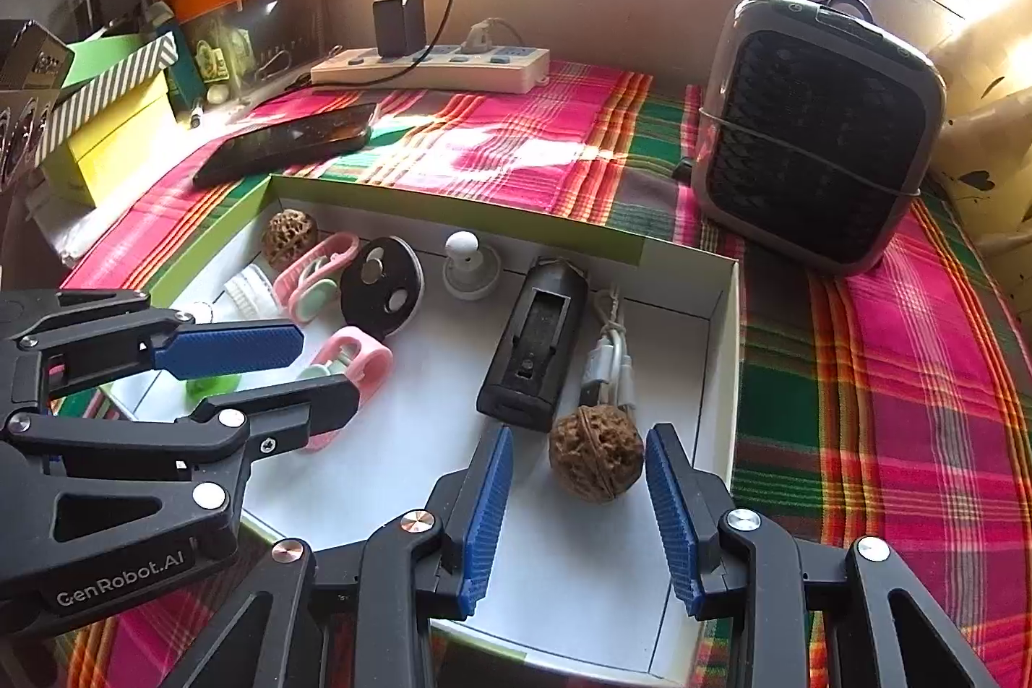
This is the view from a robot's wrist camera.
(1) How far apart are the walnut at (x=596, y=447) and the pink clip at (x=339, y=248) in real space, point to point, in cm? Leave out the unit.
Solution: 14.9
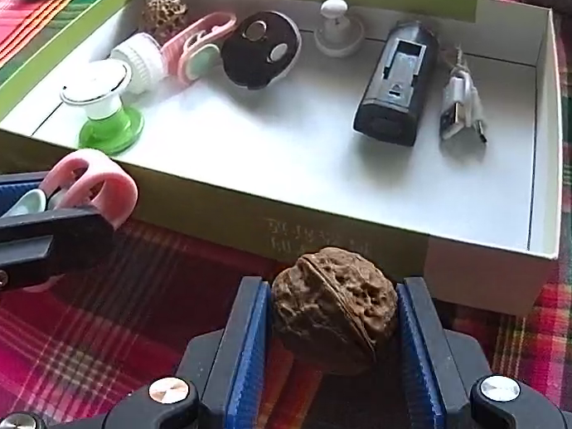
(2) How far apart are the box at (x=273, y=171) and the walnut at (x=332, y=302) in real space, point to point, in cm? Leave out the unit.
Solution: 10.8
